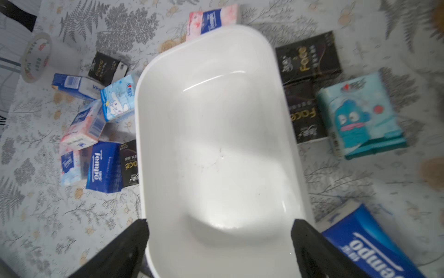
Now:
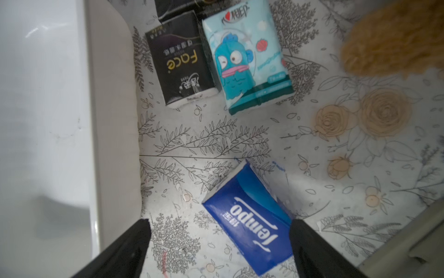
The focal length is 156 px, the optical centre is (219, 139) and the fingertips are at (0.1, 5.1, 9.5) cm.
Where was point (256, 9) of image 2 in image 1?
[372, 83]
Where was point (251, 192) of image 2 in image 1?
[371, 231]
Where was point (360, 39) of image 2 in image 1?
out of view
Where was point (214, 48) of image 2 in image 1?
[334, 109]
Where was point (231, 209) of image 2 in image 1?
[351, 244]
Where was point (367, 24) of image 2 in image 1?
out of view
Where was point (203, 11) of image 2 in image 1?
[316, 79]
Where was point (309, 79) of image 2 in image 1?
[413, 134]
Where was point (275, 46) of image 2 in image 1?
[391, 110]
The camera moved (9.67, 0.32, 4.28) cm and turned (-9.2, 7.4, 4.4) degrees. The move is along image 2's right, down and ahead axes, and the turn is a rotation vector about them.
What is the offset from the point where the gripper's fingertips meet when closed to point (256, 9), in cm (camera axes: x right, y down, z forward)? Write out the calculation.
Match in image 1: (372, 83)
Lens distortion: small
With the camera's turn undone = (372, 83) rotated by (9.2, -7.4, -4.4) degrees = (341, 50)
Parallax in x = 341 - 256 = 85 px
Pixels from centre = 341 - 219 = 122 px
Depth = (focal length * move right - pixels from centre * move ahead) / parallax = (156 * 9.67 - 122 * 4.28) / 85 = (1508.52 - 522.16) / 85 = 986.36 / 85 = 11.6 cm
Right of the camera: about 2.7 cm
Down from the camera: about -9.0 cm
Offset = (right, down, depth) - fingertips = (2.7, -9.0, 11.6) - (0.1, 5.1, 9.5) = (2.6, -14.1, 2.1) cm
If I closed now, would that point be between the fingertips? no
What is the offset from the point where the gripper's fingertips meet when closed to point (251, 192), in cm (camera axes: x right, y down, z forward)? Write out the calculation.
Match in image 1: (371, 231)
Lens distortion: small
With the camera's turn undone = (371, 231) rotated by (9.2, -7.4, -4.4) degrees = (332, 184)
Parallax in x = 332 - 251 = 81 px
Pixels from centre = 332 - 219 = 113 px
Depth = (focal length * move right - pixels from centre * move ahead) / parallax = (156 * 9.67 - 113 * 4.28) / 81 = (1508.52 - 483.64) / 81 = 1024.88 / 81 = 12.7 cm
Right of the camera: about 2.6 cm
Down from the camera: about 4.1 cm
Offset = (right, down, depth) - fingertips = (2.6, 4.1, 12.7) - (0.1, 5.1, 9.5) = (2.5, -1.0, 3.2) cm
If I closed now, would that point be between the fingertips? no
